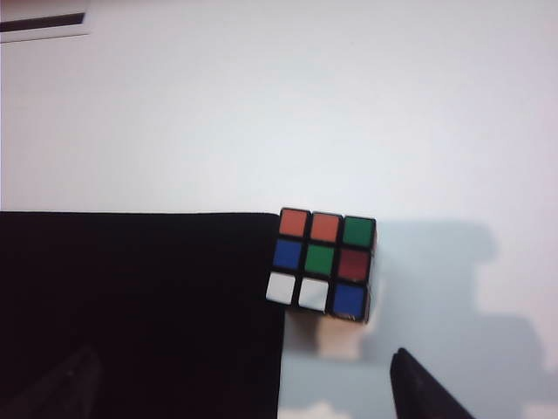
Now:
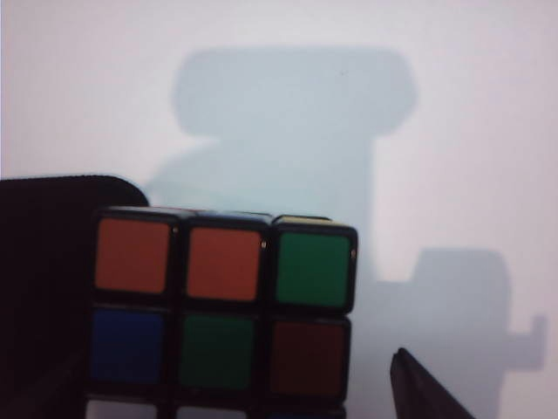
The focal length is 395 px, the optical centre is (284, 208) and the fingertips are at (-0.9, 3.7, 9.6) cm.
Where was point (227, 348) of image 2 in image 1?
[323, 258]
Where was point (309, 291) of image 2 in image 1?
[355, 240]
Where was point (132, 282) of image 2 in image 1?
[292, 232]
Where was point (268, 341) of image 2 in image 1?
[338, 257]
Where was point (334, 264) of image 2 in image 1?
[365, 230]
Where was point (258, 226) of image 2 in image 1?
[338, 215]
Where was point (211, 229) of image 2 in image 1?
[321, 215]
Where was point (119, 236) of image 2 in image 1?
[289, 216]
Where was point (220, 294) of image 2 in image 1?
[322, 238]
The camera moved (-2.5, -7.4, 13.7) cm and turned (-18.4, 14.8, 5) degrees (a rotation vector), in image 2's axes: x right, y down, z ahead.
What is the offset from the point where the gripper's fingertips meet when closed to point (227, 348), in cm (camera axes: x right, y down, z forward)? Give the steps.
Match in image 1: (323, 258)
Lens distortion: small
With the camera's turn undone = (323, 258) rotated by (18.4, -14.8, -5) degrees = (218, 130)
Parallax in y = 130 - 348 = -218 px
Pixels from centre = 130 - 208 = -78 px
Depth = (focal length * move down - pixels from centre * move ahead) / parallax = (395 * (-7.4) - (-78) * 13.7) / (-218) = (-2923 - (-1068.6)) / (-218) = -1854.4 / (-218) = 8.5 cm
Right of the camera = (x - centre x) * depth / focal length = (227 - 284) * 8.5 / 395 = -1.2 cm
Down from the camera = (y - centre y) * depth / focal length = (348 - 208) * 8.5 / 395 = 3.0 cm
From the fingertips = (right, down, depth) - fingertips = (-1.2, 3.0, 8.5) - (-0.9, 3.7, 9.6) = (-0.3, -0.7, -1.1) cm
Between the fingers? maybe
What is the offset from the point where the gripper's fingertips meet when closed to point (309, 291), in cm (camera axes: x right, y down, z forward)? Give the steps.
Match in image 1: (355, 240)
Lens distortion: small
With the camera's turn undone = (355, 240) rotated by (18.4, -14.8, -5) degrees = (249, 109)
Parallax in y = 109 - 291 = -182 px
Pixels from centre = 109 - 208 = -99 px
Depth = (focal length * move down - pixels from centre * move ahead) / parallax = (395 * (-7.4) - (-99) * 13.7) / (-182) = (-2923 - (-1356.3)) / (-182) = -1566.7 / (-182) = 8.6 cm
Right of the camera = (x - centre x) * depth / focal length = (309 - 284) * 8.6 / 395 = 0.5 cm
Down from the camera = (y - centre y) * depth / focal length = (291 - 208) * 8.6 / 395 = 1.8 cm
From the fingertips = (right, down, depth) - fingertips = (0.5, 1.8, 8.6) - (-0.9, 3.7, 9.6) = (1.4, -1.9, -1.0) cm
Between the fingers? no
